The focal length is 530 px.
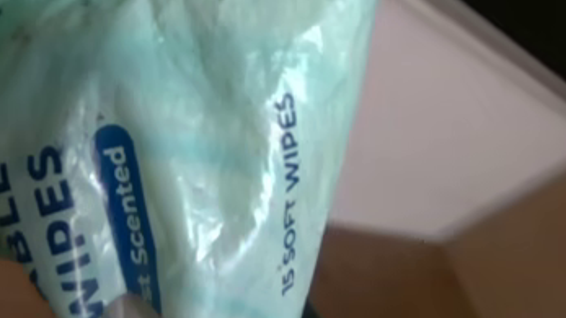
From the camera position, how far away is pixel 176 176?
2.73 inches

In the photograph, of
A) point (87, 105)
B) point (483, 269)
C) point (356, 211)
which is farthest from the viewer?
point (483, 269)

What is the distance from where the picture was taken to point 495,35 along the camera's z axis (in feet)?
2.194

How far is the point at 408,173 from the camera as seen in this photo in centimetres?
87.1

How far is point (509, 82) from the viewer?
746 mm

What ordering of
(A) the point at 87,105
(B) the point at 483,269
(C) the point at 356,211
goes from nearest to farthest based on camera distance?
1. (A) the point at 87,105
2. (C) the point at 356,211
3. (B) the point at 483,269

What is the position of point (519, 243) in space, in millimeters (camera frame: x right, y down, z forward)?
(426, 152, 1071)

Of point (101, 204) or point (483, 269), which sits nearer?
point (101, 204)

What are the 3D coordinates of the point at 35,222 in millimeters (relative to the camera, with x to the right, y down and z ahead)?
(-33, 9, 68)

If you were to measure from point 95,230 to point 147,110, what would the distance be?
0.058ft

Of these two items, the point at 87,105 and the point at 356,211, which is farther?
the point at 356,211

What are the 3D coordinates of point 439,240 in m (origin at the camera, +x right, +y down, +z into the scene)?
(0.312, 0.163, 1.167)

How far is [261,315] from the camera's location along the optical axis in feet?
0.244

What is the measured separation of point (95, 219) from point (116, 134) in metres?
0.012

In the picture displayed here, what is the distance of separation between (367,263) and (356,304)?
0.108 meters

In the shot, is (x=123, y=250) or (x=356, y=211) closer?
(x=123, y=250)

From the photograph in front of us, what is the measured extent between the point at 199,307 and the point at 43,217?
0.078 feet

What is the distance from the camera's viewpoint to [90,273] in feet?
0.225

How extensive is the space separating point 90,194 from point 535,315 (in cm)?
110.7

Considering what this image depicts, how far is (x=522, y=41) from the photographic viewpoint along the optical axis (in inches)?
30.33

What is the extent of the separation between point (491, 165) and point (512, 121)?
0.137 metres

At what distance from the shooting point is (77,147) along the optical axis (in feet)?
0.220

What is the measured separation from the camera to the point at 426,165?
871 mm
